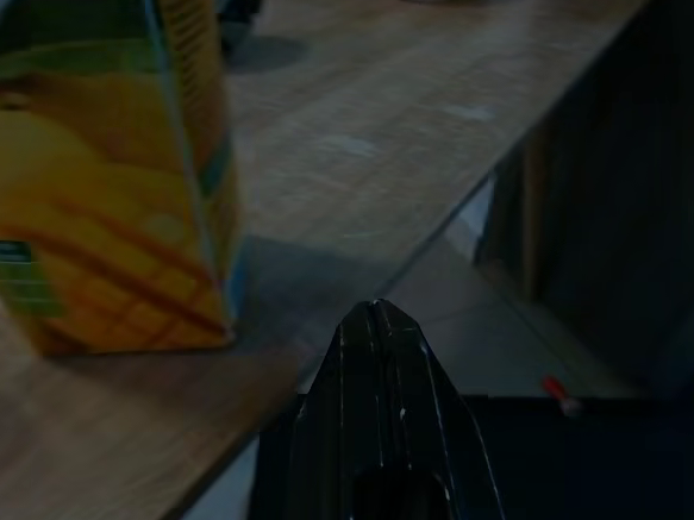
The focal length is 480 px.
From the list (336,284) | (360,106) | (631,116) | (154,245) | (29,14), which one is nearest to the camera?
(29,14)

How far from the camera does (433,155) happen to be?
0.948 feet

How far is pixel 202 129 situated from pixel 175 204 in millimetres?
23

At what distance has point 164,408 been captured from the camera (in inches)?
5.89

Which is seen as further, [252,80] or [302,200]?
[252,80]

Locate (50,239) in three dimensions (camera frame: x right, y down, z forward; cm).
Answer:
(-8.3, -0.6, 12.8)

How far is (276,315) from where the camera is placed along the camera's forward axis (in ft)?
0.605

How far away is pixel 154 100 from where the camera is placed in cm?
10.9

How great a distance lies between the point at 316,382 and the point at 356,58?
39.2 cm

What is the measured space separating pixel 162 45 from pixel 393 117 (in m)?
0.243

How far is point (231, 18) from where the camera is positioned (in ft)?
1.203

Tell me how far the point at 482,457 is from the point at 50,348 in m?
0.152

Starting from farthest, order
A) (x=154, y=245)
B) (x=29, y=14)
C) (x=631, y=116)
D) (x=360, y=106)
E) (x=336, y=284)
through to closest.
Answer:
1. (x=631, y=116)
2. (x=360, y=106)
3. (x=336, y=284)
4. (x=154, y=245)
5. (x=29, y=14)

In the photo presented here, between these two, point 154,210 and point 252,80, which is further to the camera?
point 252,80

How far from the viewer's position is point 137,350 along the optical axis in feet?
0.532

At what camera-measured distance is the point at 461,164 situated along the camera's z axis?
0.281 m

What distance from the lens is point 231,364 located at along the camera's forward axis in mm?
165

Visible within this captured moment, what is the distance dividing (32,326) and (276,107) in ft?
0.779

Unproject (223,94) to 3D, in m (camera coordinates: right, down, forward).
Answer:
(-0.041, -0.055, 0.153)

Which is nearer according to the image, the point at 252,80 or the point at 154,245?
the point at 154,245

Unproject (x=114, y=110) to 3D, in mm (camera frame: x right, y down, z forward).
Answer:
(-55, -36, 108)

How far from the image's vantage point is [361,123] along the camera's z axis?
32.1cm

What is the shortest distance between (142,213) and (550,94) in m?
0.341
